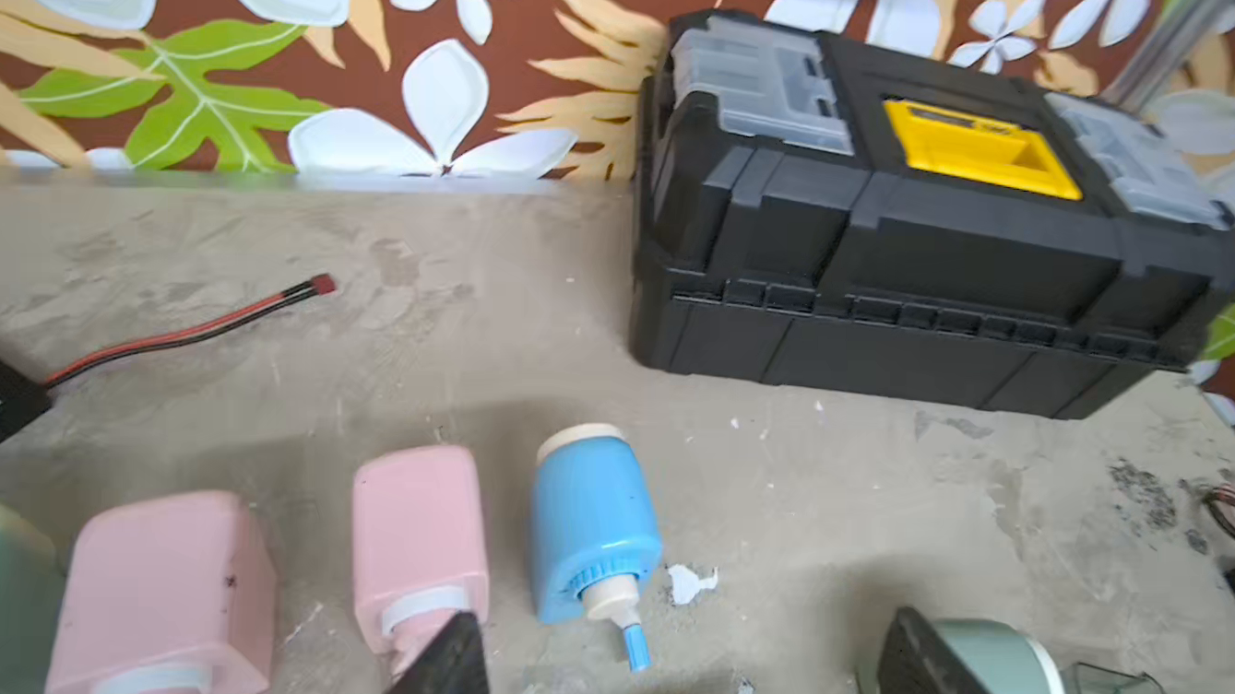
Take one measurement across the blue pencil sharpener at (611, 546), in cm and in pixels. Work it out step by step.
True size ≈ 6.1 cm
Opposite edges: (533, 545), (662, 548)
Apparent size = √((662 − 533)² + (548 − 545)²) = 129 px
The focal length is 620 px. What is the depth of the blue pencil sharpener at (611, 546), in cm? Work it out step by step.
Depth = focal length × true size / apparent size = 620 × 6.1 / 129 = 29.3 cm
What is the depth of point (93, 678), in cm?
21.6
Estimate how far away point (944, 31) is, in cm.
59.5
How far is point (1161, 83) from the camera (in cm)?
68.8
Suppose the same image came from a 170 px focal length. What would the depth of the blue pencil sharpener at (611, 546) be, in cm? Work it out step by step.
Depth = focal length × true size / apparent size = 170 × 6.1 / 129 = 8.0 cm
